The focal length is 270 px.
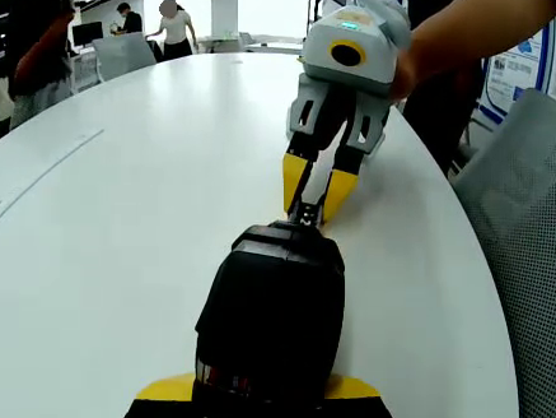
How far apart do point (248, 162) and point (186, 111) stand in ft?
0.811

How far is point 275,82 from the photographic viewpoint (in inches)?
27.62

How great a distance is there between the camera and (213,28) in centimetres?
441.2

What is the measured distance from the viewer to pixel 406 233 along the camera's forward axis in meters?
0.232

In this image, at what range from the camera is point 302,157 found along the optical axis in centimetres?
22.7

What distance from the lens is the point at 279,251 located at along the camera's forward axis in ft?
0.280

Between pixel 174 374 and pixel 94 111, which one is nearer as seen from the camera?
pixel 174 374

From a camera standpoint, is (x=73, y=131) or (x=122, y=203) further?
(x=73, y=131)

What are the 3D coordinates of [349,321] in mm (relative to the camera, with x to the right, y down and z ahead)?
(47, 71, 160)

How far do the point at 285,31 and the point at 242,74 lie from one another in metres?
4.570

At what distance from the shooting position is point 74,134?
41.8cm

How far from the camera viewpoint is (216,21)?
4.308m

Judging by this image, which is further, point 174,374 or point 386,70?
point 386,70

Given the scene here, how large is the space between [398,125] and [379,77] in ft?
1.177

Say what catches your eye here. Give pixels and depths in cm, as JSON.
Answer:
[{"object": "case", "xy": [269, 325], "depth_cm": 7.3}]

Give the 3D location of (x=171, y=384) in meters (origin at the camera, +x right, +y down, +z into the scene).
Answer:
(-0.041, 0.065, 0.081)

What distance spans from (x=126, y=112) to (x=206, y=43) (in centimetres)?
497.2

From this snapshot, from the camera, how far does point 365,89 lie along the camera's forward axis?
0.700 feet
